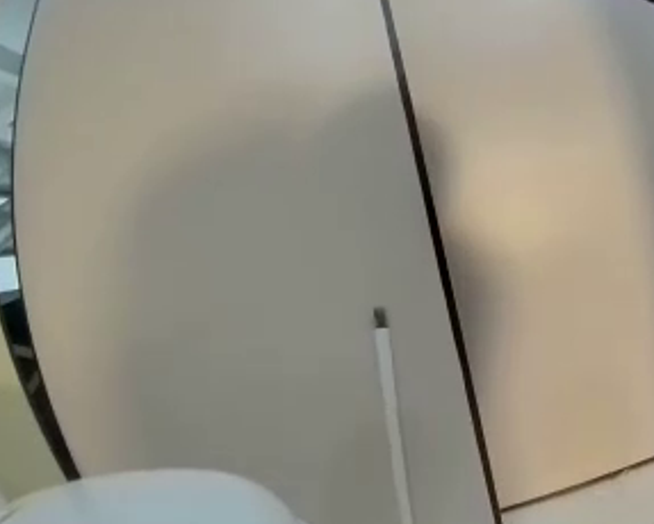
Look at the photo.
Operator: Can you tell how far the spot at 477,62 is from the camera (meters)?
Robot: 0.498 m
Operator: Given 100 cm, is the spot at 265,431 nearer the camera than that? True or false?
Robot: True
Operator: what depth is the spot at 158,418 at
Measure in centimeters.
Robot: 56.9 cm
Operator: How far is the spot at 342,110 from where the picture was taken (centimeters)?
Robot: 53.3 cm
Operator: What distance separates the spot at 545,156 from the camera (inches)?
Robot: 18.2 in
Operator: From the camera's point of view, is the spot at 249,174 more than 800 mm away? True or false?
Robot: False
